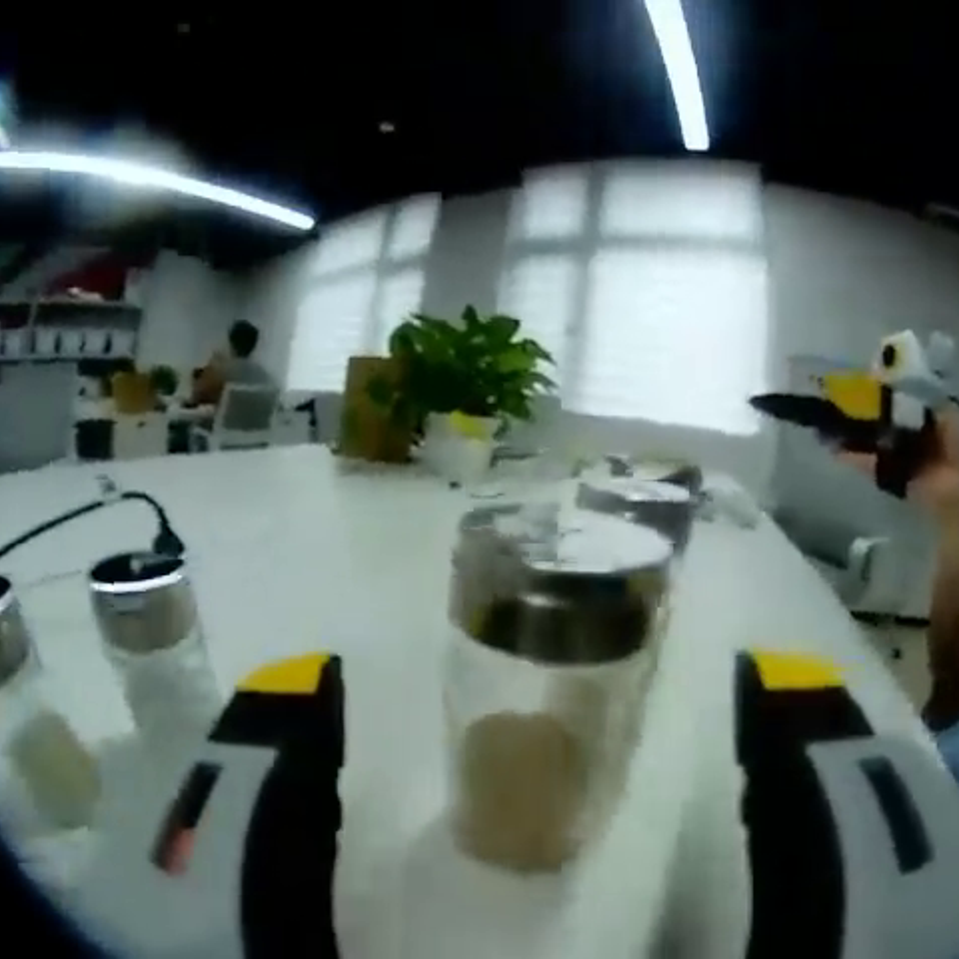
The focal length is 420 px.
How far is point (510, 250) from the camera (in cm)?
253.6
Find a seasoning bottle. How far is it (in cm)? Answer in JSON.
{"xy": [554, 600], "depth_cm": 8.0}
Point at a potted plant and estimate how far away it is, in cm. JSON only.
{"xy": [470, 378], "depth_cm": 84.2}
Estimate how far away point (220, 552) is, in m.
0.30
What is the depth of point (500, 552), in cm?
8.8
